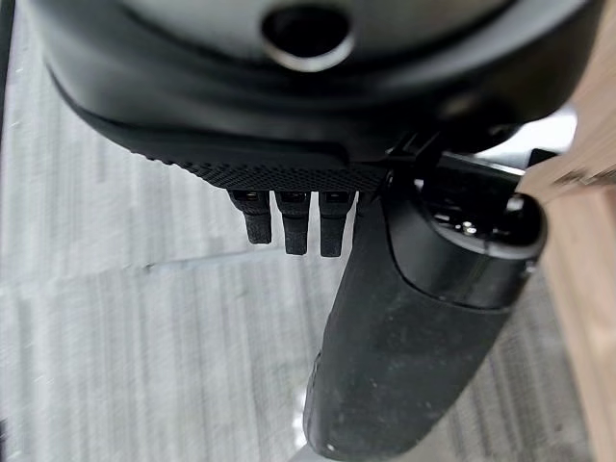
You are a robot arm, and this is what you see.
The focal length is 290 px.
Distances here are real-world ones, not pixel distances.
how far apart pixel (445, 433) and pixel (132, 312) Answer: 24.8 inches.
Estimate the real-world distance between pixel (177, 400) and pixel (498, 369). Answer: 23.6 inches.
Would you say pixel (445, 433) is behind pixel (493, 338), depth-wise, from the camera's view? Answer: Yes.
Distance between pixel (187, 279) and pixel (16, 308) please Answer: 13.2 inches.
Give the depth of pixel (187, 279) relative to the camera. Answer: 23.4 inches.
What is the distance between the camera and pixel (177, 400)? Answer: 21.7 inches.
